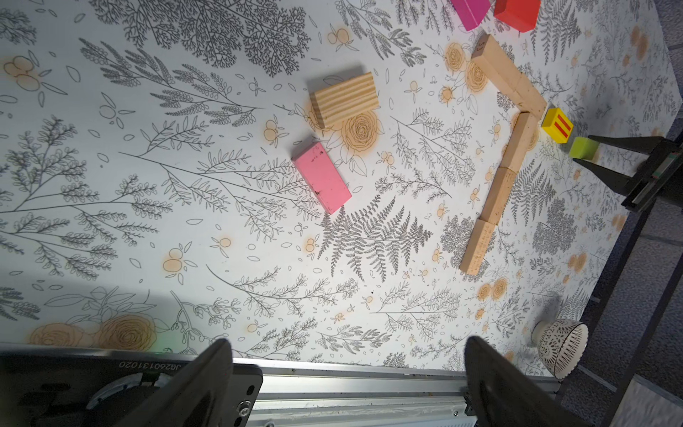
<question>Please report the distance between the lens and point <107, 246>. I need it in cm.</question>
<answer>Estimated at 17.9cm.</answer>
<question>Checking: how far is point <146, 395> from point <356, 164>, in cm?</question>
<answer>My estimate is 26.1cm.</answer>
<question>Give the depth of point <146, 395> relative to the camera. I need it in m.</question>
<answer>Its depth is about 0.194m.</answer>
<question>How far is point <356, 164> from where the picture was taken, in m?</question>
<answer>I'd estimate 0.250m.</answer>
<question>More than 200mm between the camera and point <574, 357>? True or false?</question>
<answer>True.</answer>
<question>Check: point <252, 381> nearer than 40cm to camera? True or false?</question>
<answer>True.</answer>
